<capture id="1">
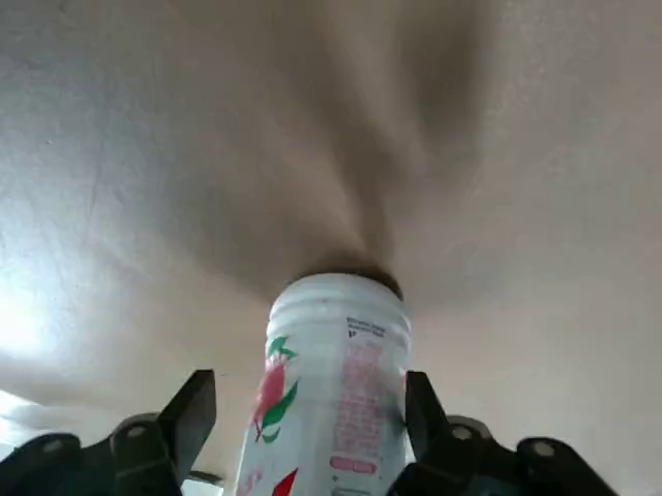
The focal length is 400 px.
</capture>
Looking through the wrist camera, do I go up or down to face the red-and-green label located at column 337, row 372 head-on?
Go up to aim at the red-and-green label located at column 337, row 372.
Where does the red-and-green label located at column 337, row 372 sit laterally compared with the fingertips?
1.0 cm to the right.
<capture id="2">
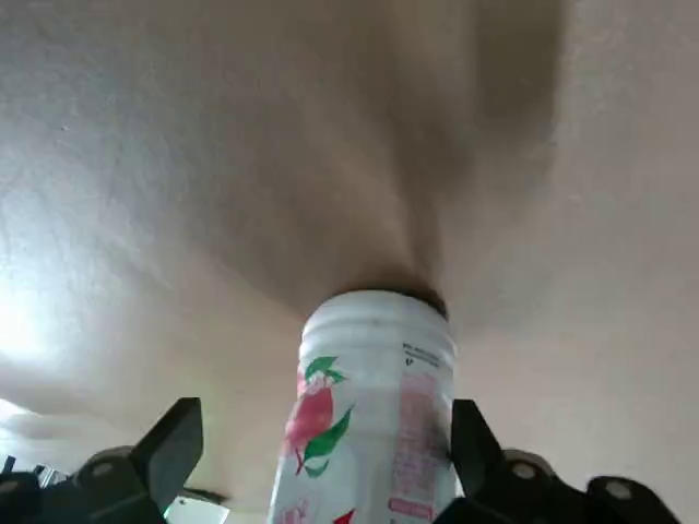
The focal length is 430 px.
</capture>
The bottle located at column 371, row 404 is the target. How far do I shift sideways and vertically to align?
1.5 cm to the right and 1.1 cm up should do it.
